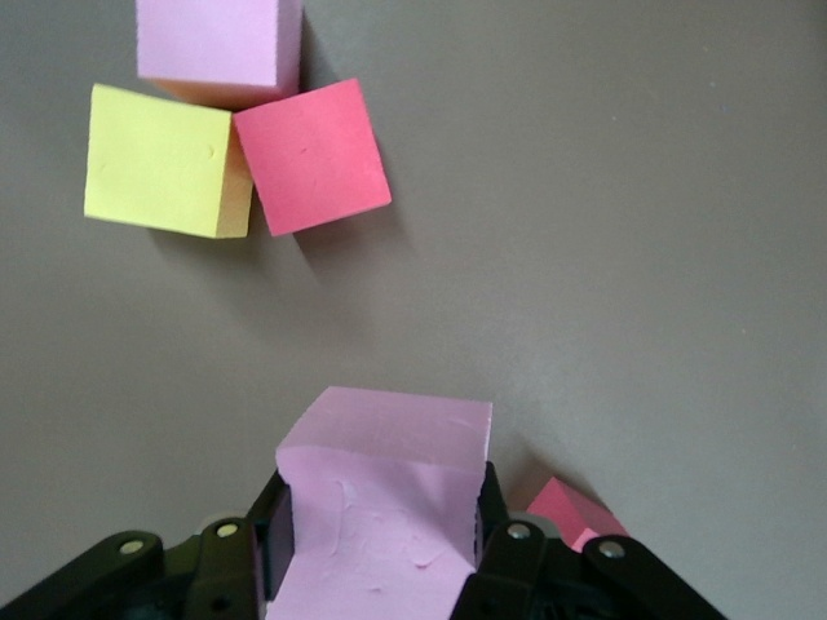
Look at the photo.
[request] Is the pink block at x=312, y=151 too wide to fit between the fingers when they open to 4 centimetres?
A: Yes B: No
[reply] A
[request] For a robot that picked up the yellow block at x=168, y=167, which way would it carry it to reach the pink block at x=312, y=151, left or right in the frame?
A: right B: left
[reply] A
